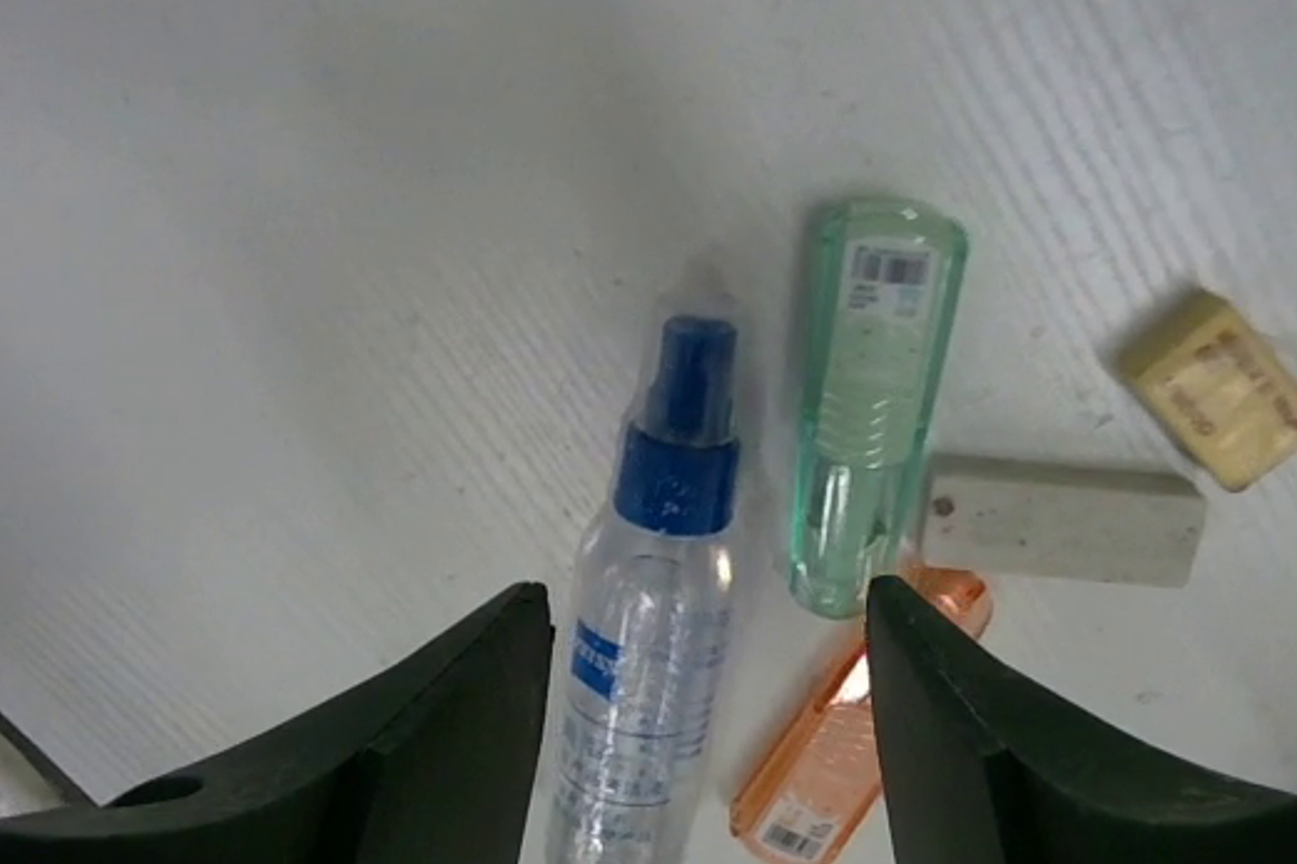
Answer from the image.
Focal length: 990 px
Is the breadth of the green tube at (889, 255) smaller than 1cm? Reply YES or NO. NO.
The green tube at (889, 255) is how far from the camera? Measured from the camera, the green tube at (889, 255) is 0.174m away.
